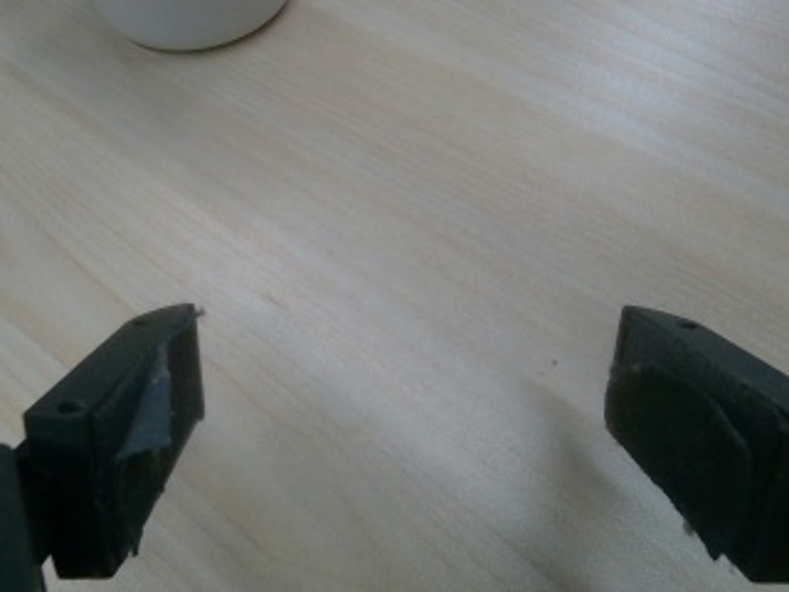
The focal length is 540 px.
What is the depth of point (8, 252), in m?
0.15
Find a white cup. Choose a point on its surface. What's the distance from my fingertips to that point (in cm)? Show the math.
Where the fingertips would meet: at (396, 327), depth ≈ 11.2 cm
White cup: at (178, 25), depth ≈ 17.6 cm
Forward = object depth - fingertip depth = 17.6 - 11.2 = 6.4 cm
Right of the fingertips ≈ -6.7 cm
Down from the fingertips ≈ -9.6 cm
Total distance = √(forward² + right² + down²) = √(6.4² + (-6.7)² + (-9.6)²) = 13.3 cm
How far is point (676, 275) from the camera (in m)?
0.13
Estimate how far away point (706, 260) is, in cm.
13.5
